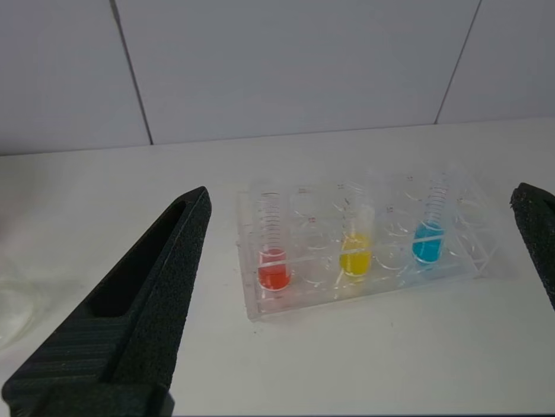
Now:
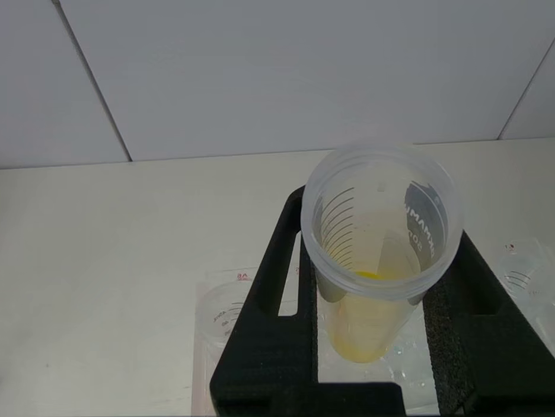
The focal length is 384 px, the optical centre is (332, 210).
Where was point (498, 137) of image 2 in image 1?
[435, 122]
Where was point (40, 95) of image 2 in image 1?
[98, 88]
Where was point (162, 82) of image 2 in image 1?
[189, 78]
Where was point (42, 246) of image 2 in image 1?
[95, 205]
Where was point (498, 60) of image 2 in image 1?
[427, 61]
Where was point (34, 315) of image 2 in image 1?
[99, 250]
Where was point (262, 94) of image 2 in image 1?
[261, 87]
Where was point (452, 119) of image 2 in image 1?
[399, 107]
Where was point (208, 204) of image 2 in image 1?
[221, 172]
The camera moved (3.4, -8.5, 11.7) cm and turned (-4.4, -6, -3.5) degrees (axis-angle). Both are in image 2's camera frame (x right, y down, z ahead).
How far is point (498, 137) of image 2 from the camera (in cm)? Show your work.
Match in image 1: (435, 122)
Lens distortion: small
With the camera's turn undone = (435, 122) rotated by (4.4, 6, 3.5) degrees = (489, 95)
Parallax in y = 95 - 137 = -42 px
Pixels from centre = 95 - 210 = -115 px
Depth = (focal length * move down - pixels from centre * move ahead) / parallax = (384 * (-8.5) - (-115) * 11.7) / (-42) = (-3264 - (-1345.5)) / (-42) = -1918.5 / (-42) = 45.7 cm
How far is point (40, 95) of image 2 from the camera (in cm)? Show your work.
Match in image 1: (98, 88)
Lens distortion: small
With the camera's turn undone = (98, 88) rotated by (4.4, 6, 3.5) degrees = (153, 50)
Parallax in x = 153 - 40 = 113 px
Pixels from centre = 153 - 332 = -179 px
Depth = (focal length * move right - pixels from centre * move ahead) / parallax = (384 * 3.4 - (-179) * 11.7) / 113 = (1305.6 - (-2094.3)) / 113 = 3399.9 / 113 = 30.1 cm
